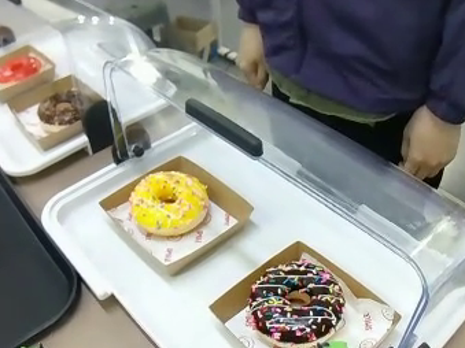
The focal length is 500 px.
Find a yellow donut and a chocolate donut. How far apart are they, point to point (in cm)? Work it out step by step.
Yellow donut: pixel (169, 202), depth ≈ 60.2 cm
Chocolate donut: pixel (298, 302), depth ≈ 46.7 cm
Offset across the image ≈ 16.6 cm
Depth offset = 60.2 − 46.7 = 13.5 cm
Total distance = √(offset across the image² + depth offset²) = √(16.6² + 13.5²) = 21.4 cm
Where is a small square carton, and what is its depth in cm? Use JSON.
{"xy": [4, 92], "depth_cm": 83.5}
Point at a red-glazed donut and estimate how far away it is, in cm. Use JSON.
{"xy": [26, 66], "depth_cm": 88.2}
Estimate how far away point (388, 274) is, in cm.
51.3
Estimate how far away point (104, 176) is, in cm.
64.7
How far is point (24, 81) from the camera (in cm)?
84.7
